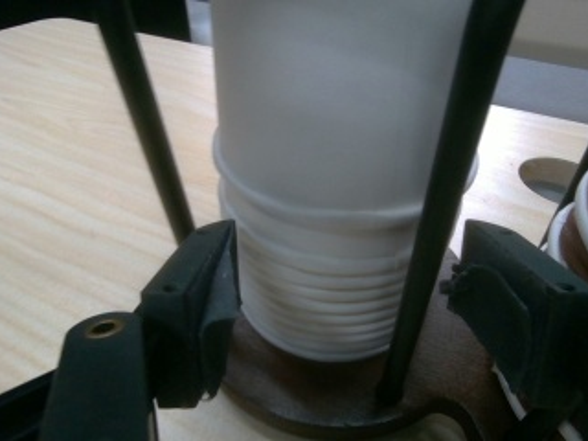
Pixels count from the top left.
- Find the distance between the brown round holder at pixel (329, 394) and the camera.
- Approx. 12.3cm.
- How far into the scene is the spot at pixel (577, 285), counting from the camera?
- Approx. 6.2cm.
- Is the distance from the camera to the spot at pixel (65, 201) greater than the distance to the spot at pixel (192, 373)? (Y/N)
- Y.
- Which is closer to where the photo was taken from, the spot at pixel (223, 267) or the spot at pixel (474, 100)?
- The spot at pixel (474, 100).
- Would you say the spot at pixel (344, 247) or the spot at pixel (456, 92) is farther from the camera?
- The spot at pixel (344, 247).
- The spot at pixel (577, 285) and the spot at pixel (223, 267): distance?
- Approx. 6.4cm.
